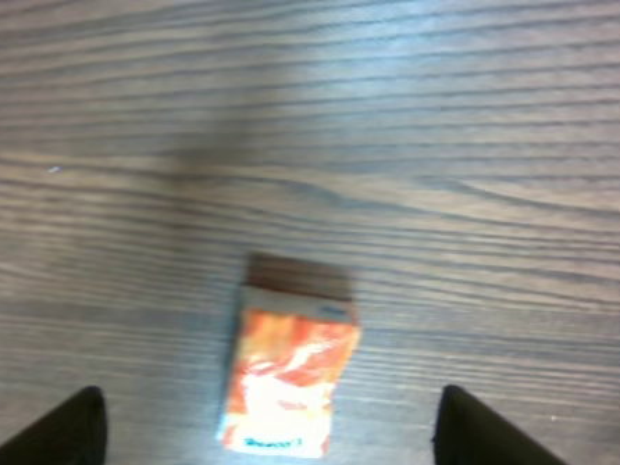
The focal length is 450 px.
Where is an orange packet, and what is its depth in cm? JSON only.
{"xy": [300, 332], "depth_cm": 19.0}
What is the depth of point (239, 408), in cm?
20.0
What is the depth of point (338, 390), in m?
0.229
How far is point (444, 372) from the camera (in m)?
0.224
